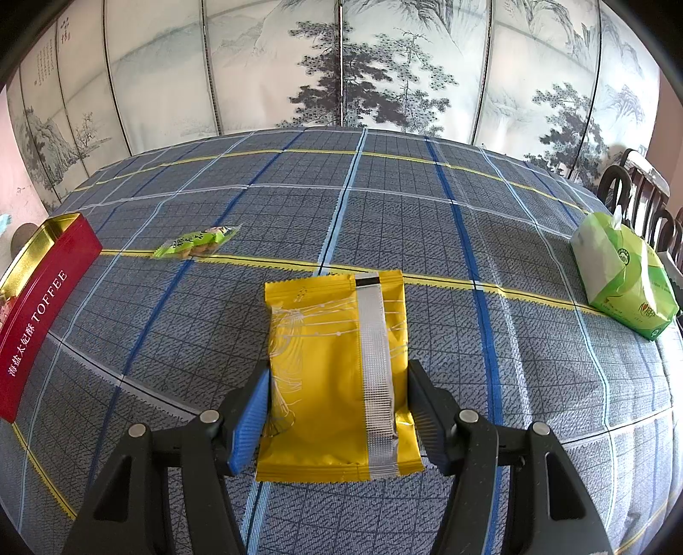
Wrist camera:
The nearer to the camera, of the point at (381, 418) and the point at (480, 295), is the point at (381, 418).
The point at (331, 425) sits 9.5 cm from the camera.
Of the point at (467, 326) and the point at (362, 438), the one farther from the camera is the point at (467, 326).
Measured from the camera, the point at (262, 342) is 13.6 cm away.
